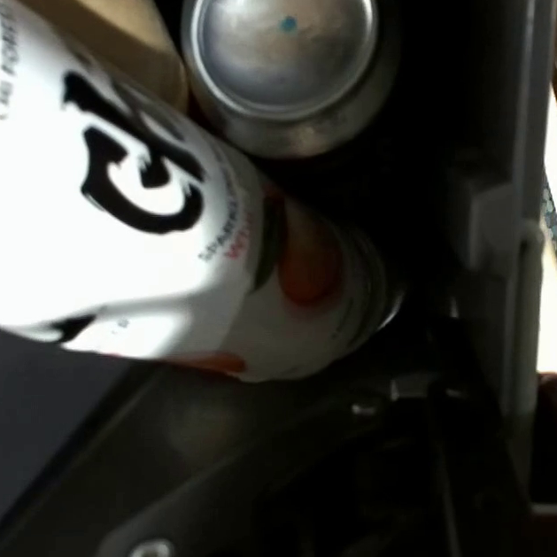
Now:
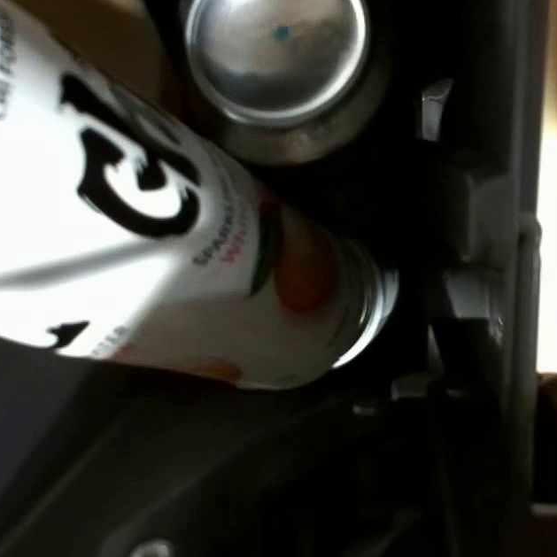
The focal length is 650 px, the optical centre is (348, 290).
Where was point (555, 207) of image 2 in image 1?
hidden
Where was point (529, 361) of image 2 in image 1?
on the gripper
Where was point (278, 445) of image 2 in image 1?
on the gripper
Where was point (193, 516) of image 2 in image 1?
on the gripper
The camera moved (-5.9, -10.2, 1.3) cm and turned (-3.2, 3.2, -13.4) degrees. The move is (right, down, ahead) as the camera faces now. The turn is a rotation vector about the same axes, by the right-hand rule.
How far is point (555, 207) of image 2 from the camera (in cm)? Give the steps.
In image 1: hidden, so can't triangulate
Depth by eye ≈ 45.5 cm
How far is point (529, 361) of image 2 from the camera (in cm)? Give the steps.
In image 1: it moves with the camera, so can't triangulate
Depth by eye ≈ 11.5 cm
